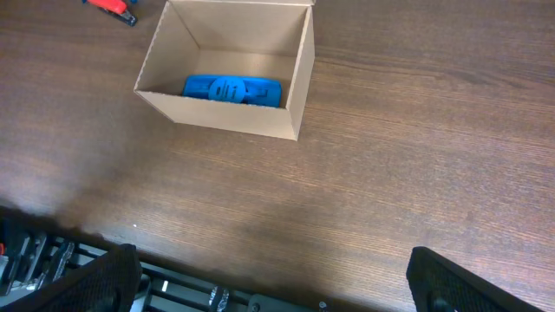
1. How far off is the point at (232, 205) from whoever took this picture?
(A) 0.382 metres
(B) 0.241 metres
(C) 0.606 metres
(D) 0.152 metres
A
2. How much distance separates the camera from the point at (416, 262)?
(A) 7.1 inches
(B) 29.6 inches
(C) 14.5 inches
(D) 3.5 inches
D
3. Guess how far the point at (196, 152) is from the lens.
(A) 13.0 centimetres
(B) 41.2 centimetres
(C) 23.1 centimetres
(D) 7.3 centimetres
B
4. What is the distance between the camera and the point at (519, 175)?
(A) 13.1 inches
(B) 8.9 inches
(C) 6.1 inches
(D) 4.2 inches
A
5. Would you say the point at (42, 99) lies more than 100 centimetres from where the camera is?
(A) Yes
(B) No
B
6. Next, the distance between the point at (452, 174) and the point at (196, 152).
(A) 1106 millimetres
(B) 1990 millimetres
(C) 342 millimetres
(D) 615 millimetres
C
